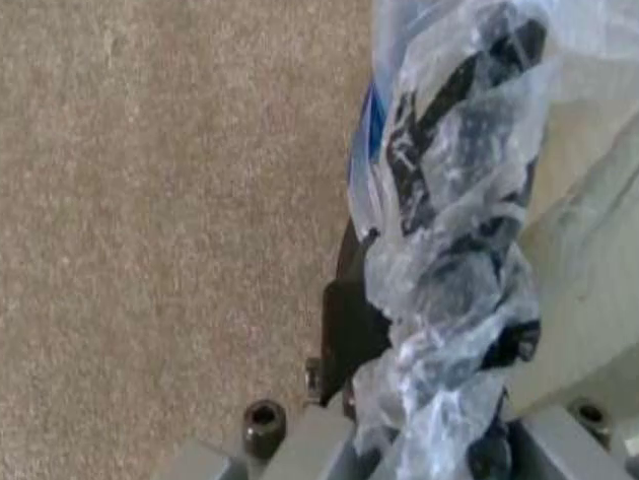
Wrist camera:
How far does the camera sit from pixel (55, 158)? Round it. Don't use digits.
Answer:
thirty-three centimetres
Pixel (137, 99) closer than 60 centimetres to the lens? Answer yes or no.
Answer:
yes
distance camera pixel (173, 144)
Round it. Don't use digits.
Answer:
thirty-four centimetres
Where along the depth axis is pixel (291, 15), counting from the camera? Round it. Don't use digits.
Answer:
thirty-six centimetres
